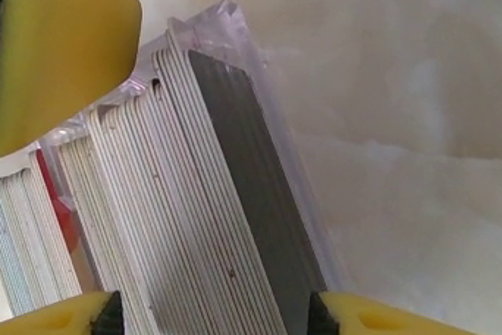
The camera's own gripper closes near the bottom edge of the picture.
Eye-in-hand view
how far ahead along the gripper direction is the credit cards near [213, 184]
2.3 centimetres
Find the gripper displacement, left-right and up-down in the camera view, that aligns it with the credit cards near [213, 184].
Left by 0.0 centimetres, then up by 1.1 centimetres
